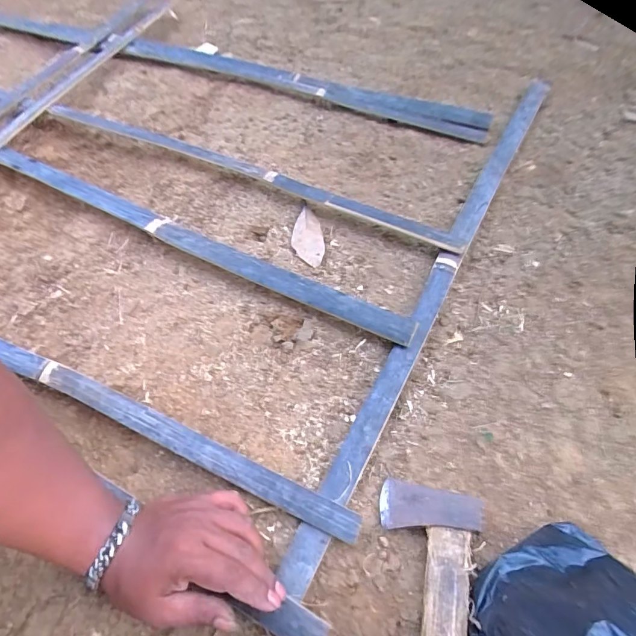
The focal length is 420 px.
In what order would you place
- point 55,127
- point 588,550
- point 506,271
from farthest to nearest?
point 55,127 > point 506,271 > point 588,550

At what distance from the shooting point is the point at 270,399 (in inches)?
18.57

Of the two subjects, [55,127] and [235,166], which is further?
[55,127]

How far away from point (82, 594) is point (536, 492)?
0.433 meters

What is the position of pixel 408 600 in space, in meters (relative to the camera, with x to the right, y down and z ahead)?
(0.078, 0.246, 0.365)

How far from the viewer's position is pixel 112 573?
32.8cm

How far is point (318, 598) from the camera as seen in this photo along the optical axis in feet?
1.206

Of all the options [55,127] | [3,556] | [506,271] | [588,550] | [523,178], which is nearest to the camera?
[588,550]

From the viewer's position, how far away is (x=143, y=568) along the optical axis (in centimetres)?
32.2

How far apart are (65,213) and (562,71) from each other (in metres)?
0.906

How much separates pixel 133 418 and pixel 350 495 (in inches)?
9.27

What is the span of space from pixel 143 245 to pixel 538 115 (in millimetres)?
671

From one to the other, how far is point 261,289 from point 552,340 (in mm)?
360

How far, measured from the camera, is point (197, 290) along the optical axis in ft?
1.832

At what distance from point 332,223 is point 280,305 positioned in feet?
0.557

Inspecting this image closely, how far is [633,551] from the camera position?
1.243 ft

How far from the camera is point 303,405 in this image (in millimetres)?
468

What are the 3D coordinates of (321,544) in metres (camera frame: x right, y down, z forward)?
(0.004, 0.205, 0.380)

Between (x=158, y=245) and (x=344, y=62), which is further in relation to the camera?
(x=344, y=62)

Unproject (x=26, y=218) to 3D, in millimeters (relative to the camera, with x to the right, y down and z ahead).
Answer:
(-457, -156, 656)

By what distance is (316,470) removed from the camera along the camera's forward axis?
16.85 inches

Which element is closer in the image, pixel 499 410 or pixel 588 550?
pixel 588 550

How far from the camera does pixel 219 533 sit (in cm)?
34.3
